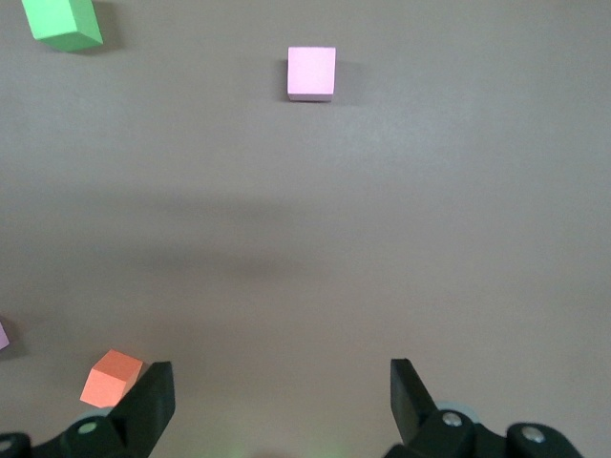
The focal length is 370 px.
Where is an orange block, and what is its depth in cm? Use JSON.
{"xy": [113, 376], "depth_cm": 59.3}
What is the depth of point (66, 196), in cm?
58.6
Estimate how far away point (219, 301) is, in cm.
61.5
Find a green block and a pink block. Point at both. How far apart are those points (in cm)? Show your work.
Green block: pixel (64, 24), depth ≈ 47.7 cm
Pink block: pixel (310, 81), depth ≈ 48.9 cm
Offset in the image plane ≈ 32.9 cm
Depth offset = 48.9 - 47.7 = 1.2 cm
Total distance = sqrt(offset in the image plane^2 + depth offset^2) = sqrt(32.9^2 + 1.2^2) = 32.9 cm
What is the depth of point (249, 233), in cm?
59.0
